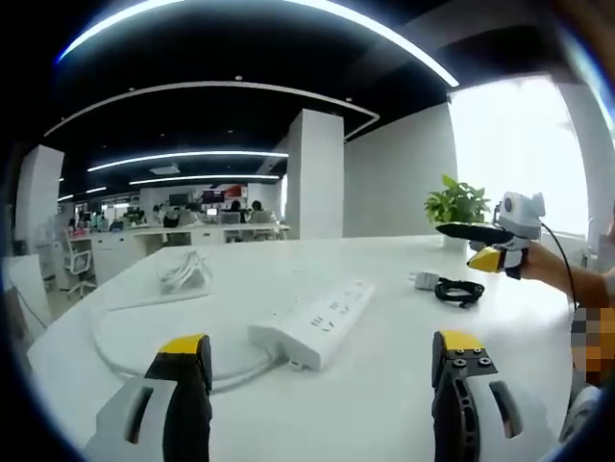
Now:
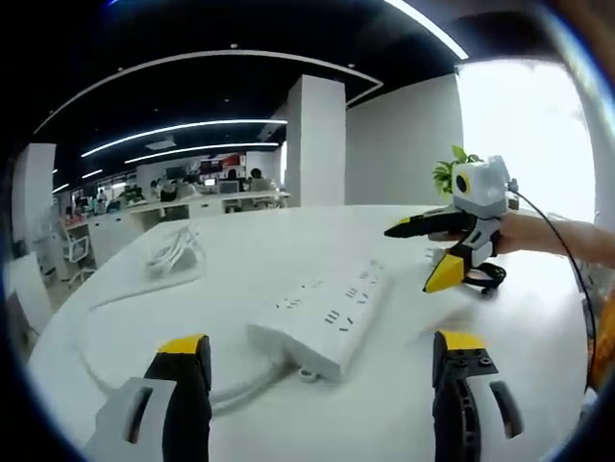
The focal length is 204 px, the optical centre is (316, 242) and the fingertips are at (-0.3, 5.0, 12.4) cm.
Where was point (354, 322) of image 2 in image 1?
[335, 326]
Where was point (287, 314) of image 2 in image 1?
[282, 319]
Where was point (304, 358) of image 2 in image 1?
[293, 352]
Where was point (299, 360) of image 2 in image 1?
[289, 353]
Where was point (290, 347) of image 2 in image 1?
[284, 343]
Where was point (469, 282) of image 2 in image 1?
[446, 299]
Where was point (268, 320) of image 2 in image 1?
[266, 323]
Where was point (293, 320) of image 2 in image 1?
[286, 324]
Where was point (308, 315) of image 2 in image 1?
[298, 320]
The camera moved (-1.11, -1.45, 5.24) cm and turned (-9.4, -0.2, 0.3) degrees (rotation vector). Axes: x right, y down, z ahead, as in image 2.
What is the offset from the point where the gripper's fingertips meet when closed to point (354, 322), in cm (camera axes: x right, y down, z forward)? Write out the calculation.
In image 1: (335, 326)
Lens distortion: small
Without the rotation = (335, 326) rotated by (9.4, 0.2, -0.3) degrees = (335, 289)
Parallax in y = 289 - 322 = -33 px
Pixels from centre = 289 - 242 = 47 px
Depth = (focal length * move down - pixels from centre * move ahead) / parallax = (204 * (-1.45) - 47 * 5.24) / (-33) = (-295.8 - 246.28) / (-33) = -542.08 / (-33) = 16.4 cm
Right of the camera: about 3.2 cm
Down from the camera: about 6.9 cm
Offset = (right, down, depth) - fingertips = (3.2, 6.9, 16.4) - (-0.3, 5.0, 12.4) = (3.5, 1.9, 4.0) cm
Would the fingertips close on that exact spot? no
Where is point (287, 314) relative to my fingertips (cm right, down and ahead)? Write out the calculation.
In image 1: (282, 319)
Lens distortion: small
Without the rotation = (282, 319) rotated by (9.4, 0.2, -0.3) degrees = (285, 283)
Parallax in y = 283 - 314 = -31 px
Pixels from centre = 283 - 242 = 41 px
Depth = (focal length * move down - pixels from centre * move ahead) / parallax = (204 * (-1.45) - 41 * 5.24) / (-31) = (-295.8 - 214.84) / (-31) = -510.64 / (-31) = 16.5 cm
Right of the camera: about -2.5 cm
Down from the camera: about 6.1 cm
Offset = (right, down, depth) - fingertips = (-2.5, 6.1, 16.5) - (-0.3, 5.0, 12.4) = (-2.2, 1.1, 4.1) cm
Would the fingertips close on that exact spot? no
